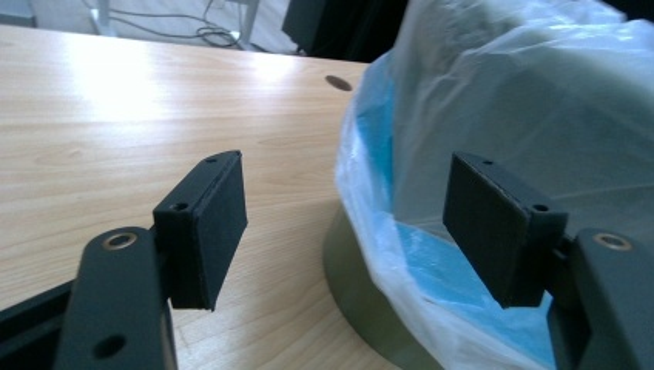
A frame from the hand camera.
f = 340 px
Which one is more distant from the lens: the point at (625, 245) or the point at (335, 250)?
The point at (335, 250).
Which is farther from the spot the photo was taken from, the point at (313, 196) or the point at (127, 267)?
The point at (313, 196).
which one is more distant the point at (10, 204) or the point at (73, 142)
The point at (73, 142).
